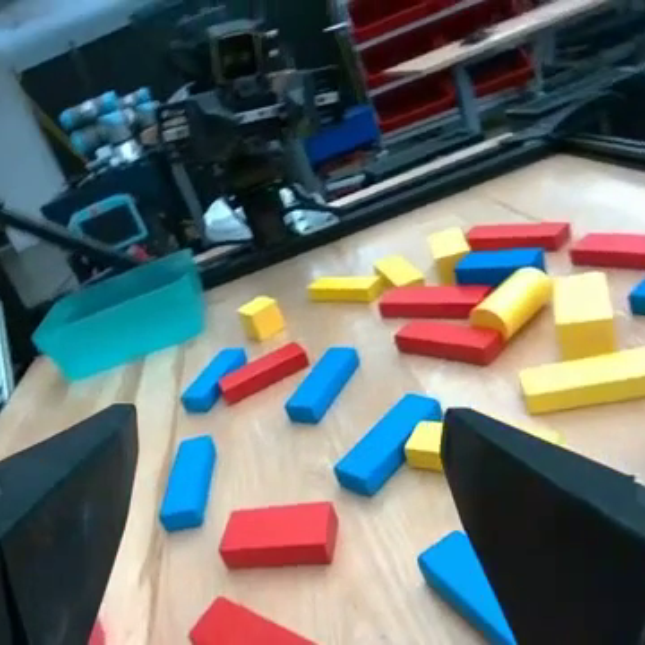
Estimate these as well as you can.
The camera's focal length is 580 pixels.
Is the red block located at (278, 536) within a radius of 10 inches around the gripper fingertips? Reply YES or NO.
YES
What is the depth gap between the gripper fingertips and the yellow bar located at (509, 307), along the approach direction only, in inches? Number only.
11.1
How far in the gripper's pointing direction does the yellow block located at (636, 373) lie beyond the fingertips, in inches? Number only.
7.4
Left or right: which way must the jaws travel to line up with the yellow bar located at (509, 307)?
right
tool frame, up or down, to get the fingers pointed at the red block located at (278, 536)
down
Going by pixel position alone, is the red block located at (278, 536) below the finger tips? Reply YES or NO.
YES
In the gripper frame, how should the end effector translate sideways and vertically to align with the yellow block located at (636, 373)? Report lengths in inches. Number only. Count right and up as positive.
(8.0, -3.0)
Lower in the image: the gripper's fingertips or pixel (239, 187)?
the gripper's fingertips
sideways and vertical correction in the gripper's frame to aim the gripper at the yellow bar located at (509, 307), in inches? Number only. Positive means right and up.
(6.8, -2.8)
